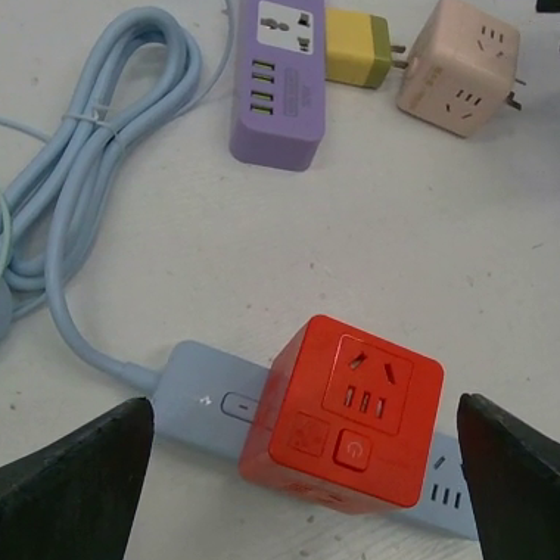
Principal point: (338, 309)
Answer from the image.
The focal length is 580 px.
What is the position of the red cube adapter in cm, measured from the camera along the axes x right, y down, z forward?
[0.2, 4.2, 20.7]

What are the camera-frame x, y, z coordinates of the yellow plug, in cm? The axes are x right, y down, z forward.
[1.4, -16.2, 35.8]

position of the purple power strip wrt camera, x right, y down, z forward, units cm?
[-3.3, -9.7, 31.2]

